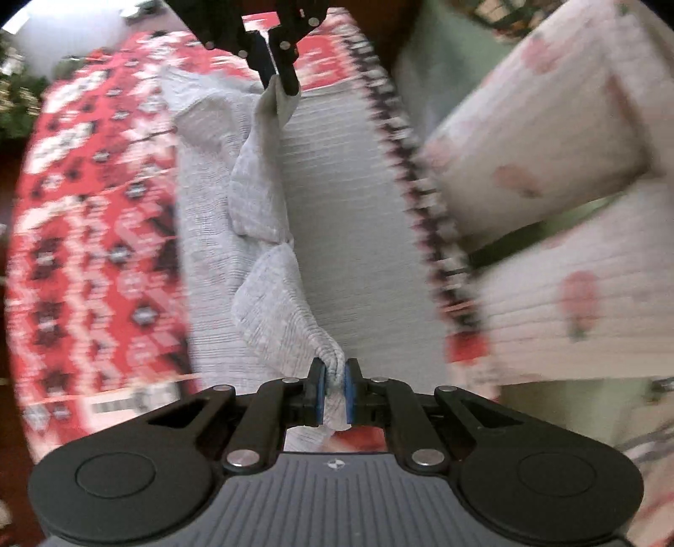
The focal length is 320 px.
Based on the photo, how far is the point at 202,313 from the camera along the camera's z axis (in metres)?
0.258

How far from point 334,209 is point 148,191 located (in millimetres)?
203

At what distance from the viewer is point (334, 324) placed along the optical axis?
278 millimetres

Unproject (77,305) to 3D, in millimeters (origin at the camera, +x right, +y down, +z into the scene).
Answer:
(-271, 17, 243)

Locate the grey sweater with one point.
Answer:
(270,261)

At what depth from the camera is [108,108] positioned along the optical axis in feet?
0.976

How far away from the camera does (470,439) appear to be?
0.064 metres

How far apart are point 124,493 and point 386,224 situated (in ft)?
0.976

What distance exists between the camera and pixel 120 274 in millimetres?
258

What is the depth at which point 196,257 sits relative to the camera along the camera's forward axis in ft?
0.866

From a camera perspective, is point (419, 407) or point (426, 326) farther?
point (426, 326)

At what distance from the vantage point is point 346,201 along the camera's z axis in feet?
0.993

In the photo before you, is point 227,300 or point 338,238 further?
point 338,238

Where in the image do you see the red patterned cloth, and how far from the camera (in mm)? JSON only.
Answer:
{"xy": [97, 236], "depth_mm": 261}

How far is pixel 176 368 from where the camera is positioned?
0.813 feet

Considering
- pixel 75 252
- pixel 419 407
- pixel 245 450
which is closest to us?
pixel 245 450

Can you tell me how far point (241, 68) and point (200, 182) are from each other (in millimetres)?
198

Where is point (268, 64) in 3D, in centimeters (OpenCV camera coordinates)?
(-4.5, -15.0, 16.4)

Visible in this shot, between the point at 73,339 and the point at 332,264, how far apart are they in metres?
0.286
